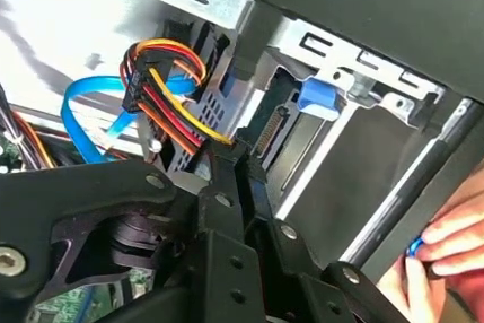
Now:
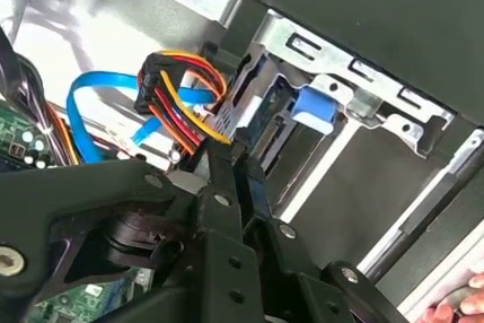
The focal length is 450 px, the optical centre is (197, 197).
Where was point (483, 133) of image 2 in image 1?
[468, 102]
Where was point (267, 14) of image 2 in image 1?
[282, 17]
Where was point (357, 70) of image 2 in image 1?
[364, 61]
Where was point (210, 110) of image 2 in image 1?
[191, 96]
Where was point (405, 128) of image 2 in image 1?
[399, 104]
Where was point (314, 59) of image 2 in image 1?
[325, 55]
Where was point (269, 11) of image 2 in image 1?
[283, 15]
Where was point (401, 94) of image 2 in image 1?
[401, 77]
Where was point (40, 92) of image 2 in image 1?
[3, 98]
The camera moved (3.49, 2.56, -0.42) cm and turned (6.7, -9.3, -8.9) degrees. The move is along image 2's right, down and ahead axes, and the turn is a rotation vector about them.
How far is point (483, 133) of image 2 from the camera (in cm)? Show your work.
In image 1: (468, 102)
Lens distortion: small
With the camera's turn undone = (468, 102) rotated by (-6.7, 9.3, 8.9) degrees = (584, 201)
Parallax in x = 584 - 483 = 101 px
Pixels from centre = 584 - 197 = 387 px
Depth = (focal length × move right - pixels from centre × move ahead) / parallax = (450 × 3.49 - 387 × (-0.42)) / 101 = (1570.5 - (-162.54)) / 101 = 1733.04 / 101 = 17.2 cm
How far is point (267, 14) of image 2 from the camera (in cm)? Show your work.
In image 1: (282, 17)
Lens distortion: small
With the camera's turn undone = (282, 17) rotated by (-6.7, 9.3, 8.9) degrees = (379, 89)
Parallax in x = 379 - 267 = 112 px
Pixels from centre = 379 - 197 = 182 px
Depth = (focal length × move right - pixels from centre × move ahead) / parallax = (450 × 3.49 - 182 × (-0.42)) / 112 = (1570.5 - (-76.44)) / 112 = 1646.94 / 112 = 14.7 cm
